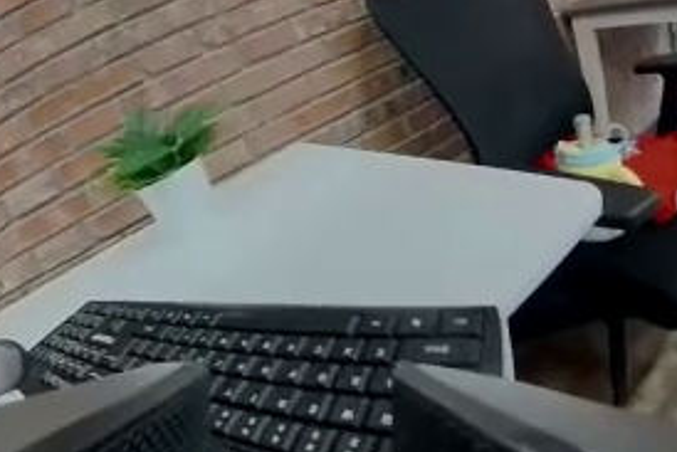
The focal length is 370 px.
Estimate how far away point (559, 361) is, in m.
0.768
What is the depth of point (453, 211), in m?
0.309
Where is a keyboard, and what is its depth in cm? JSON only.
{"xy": [300, 416], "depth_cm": 17.0}
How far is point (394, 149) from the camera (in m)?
0.869
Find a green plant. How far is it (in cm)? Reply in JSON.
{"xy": [147, 151], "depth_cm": 44.7}
